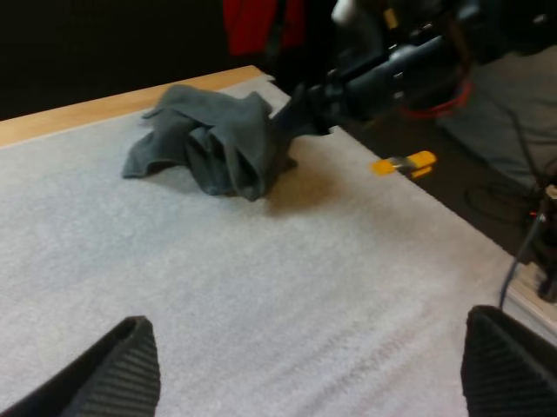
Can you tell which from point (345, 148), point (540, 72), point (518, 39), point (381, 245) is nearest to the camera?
point (518, 39)

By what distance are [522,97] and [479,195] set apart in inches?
9.84

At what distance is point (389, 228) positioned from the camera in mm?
723

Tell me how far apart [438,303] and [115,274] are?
374 mm

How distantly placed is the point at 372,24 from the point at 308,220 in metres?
0.307

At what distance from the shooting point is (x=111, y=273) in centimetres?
56.9

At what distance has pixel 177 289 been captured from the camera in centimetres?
57.3

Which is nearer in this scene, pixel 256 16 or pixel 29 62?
pixel 29 62

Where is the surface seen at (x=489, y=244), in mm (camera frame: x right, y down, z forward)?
(277, 37, 743)

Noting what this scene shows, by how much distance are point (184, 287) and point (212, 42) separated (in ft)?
2.840

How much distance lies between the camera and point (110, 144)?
721mm

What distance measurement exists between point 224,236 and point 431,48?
0.330 m

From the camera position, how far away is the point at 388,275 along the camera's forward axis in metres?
0.655

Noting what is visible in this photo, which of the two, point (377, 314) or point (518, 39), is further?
point (377, 314)

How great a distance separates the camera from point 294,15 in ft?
4.805

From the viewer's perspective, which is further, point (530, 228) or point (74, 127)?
point (530, 228)

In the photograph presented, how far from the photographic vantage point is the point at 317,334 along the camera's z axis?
568mm

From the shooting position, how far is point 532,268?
69.8cm

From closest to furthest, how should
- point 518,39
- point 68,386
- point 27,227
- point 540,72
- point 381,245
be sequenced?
1. point 68,386
2. point 518,39
3. point 27,227
4. point 381,245
5. point 540,72

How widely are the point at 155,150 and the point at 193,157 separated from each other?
2.15 inches

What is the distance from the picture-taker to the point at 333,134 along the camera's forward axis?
2.850ft

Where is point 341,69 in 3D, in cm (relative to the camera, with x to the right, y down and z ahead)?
(4.6, -13.4, 47.8)

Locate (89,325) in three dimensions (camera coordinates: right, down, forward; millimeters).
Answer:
(-196, 104, 519)
